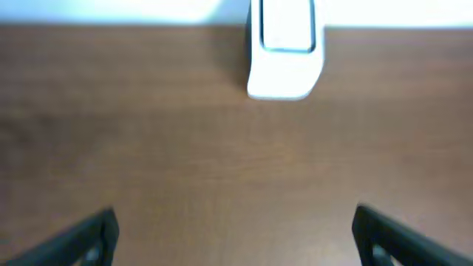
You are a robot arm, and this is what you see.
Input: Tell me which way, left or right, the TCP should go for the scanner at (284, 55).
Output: right
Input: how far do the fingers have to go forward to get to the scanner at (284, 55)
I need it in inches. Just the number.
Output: 9.1
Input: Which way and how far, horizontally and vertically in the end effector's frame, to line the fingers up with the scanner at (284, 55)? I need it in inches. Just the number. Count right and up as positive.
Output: (2.3, 1.2)
